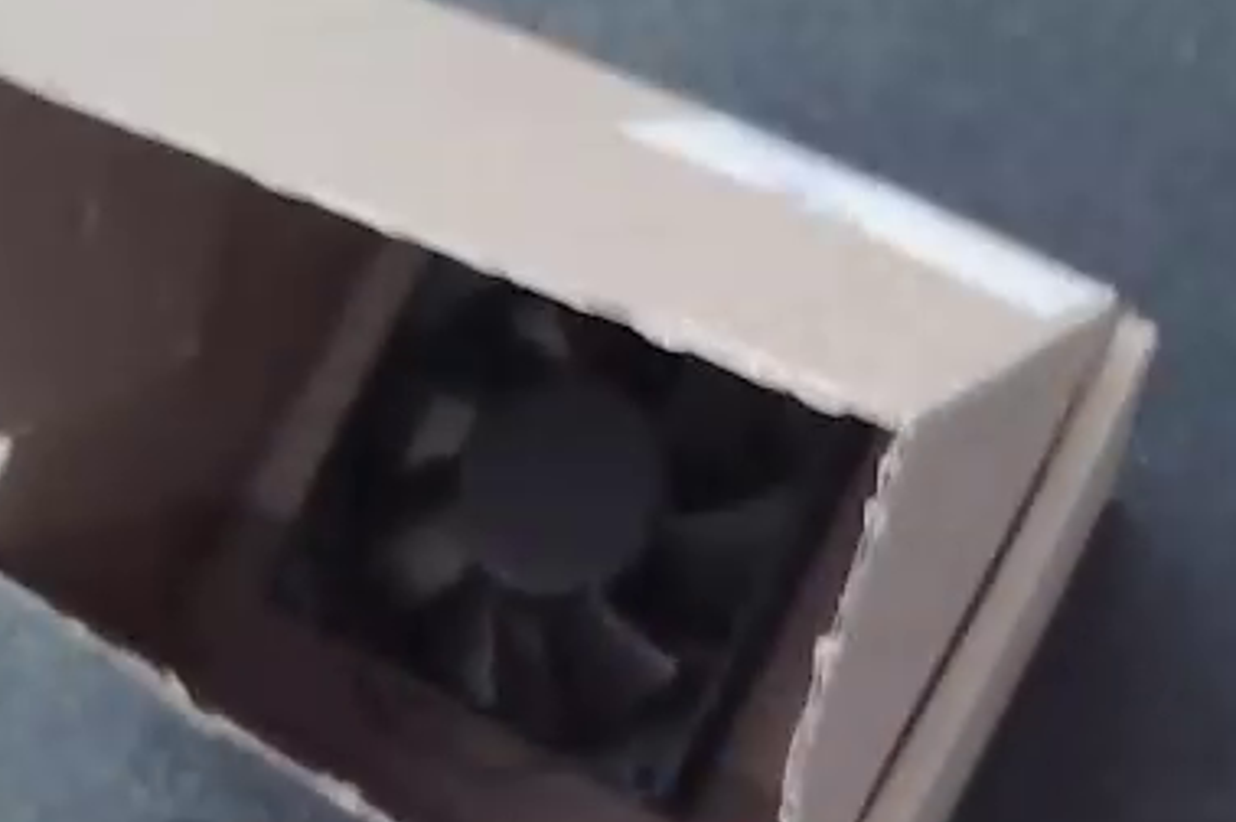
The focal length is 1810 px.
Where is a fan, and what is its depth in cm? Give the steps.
Position in the image: (565, 520)
Endpoints: (350, 415), (775, 622)
Span in the image = √((775 − 350)² + (622 − 415)²) = 473 px
Physical span ≈ 9.6 cm
Distance = focal length × physical span / span in the image = 1810 × 9.6 / 473 = 36.7 cm
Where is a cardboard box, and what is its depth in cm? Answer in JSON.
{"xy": [145, 194], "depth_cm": 30.5}
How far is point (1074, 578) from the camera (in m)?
0.35
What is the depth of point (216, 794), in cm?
38.4
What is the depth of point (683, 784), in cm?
35.0
